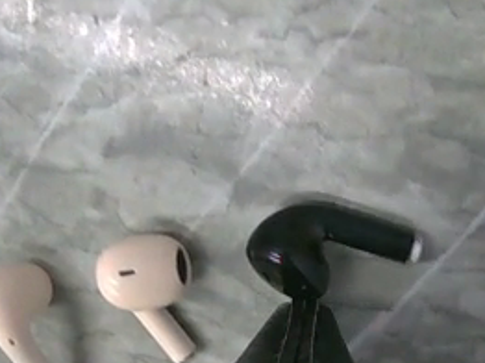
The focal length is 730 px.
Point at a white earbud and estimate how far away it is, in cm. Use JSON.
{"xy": [145, 271], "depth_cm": 14.4}
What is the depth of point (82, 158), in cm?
14.8
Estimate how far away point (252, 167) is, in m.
0.140
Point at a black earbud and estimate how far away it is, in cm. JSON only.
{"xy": [286, 245], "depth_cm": 13.7}
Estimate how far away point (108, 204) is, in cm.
15.1
